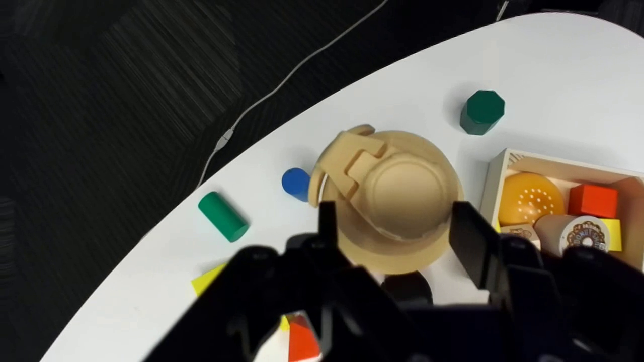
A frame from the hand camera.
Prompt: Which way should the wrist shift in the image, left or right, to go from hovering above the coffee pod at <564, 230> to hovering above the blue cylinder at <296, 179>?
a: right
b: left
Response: b

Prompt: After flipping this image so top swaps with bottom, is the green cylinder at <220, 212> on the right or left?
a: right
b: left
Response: b

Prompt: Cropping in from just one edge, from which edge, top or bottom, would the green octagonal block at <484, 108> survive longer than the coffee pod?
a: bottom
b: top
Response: a

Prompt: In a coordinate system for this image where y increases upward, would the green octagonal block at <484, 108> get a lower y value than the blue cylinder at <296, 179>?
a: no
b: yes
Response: a

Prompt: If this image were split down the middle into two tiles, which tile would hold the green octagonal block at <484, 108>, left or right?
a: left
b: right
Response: b

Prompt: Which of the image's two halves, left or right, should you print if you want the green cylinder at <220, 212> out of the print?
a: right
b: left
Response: a

